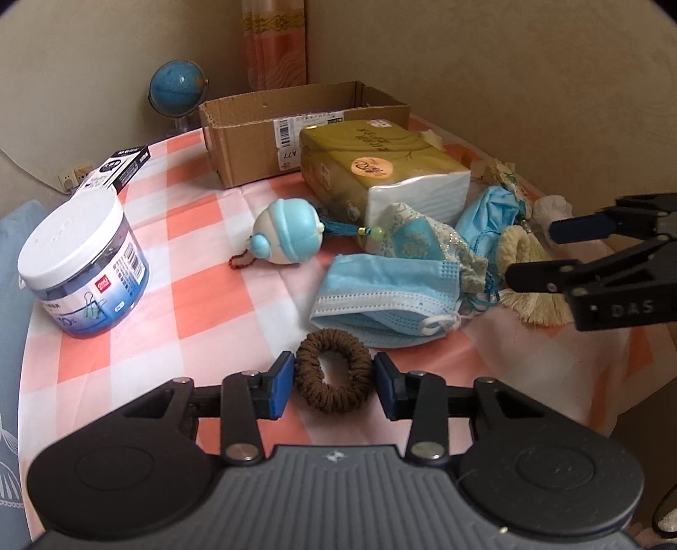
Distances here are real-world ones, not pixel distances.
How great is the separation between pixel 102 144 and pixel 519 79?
53.55 inches

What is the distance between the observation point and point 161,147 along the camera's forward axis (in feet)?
1.35

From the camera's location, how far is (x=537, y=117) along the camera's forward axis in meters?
0.29

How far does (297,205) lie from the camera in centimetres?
20.8

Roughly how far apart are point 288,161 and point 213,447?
273 mm

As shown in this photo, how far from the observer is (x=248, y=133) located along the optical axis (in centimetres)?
26.7

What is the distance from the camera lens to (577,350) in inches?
6.69

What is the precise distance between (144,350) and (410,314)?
170 mm

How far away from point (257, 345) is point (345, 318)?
55 mm

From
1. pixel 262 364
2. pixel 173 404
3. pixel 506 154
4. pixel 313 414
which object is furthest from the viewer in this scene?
pixel 506 154

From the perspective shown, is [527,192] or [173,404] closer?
[173,404]

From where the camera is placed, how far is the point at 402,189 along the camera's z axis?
202 millimetres

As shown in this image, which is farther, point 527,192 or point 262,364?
point 527,192

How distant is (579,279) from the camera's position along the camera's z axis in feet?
0.38

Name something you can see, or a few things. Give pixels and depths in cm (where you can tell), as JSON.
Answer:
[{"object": "brown hair tie", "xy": [333, 374]}, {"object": "blue face mask", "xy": [383, 283], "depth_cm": 18.4}]

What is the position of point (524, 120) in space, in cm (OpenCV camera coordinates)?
(24.3, -21.1, 30.9)

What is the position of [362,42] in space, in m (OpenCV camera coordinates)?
(0.060, -0.519, 0.527)

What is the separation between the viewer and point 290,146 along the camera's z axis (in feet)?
0.97
